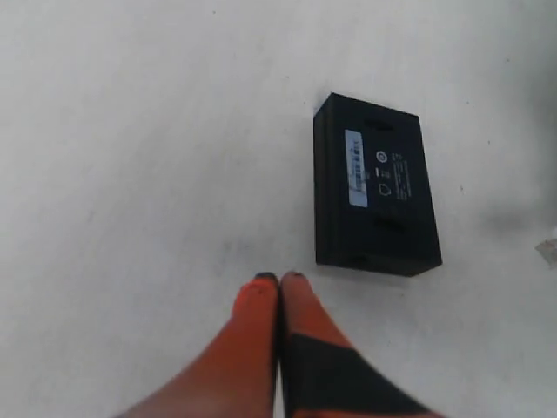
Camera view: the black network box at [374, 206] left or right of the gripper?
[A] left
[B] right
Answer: B
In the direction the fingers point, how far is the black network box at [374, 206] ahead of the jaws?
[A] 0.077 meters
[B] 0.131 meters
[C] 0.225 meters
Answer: A
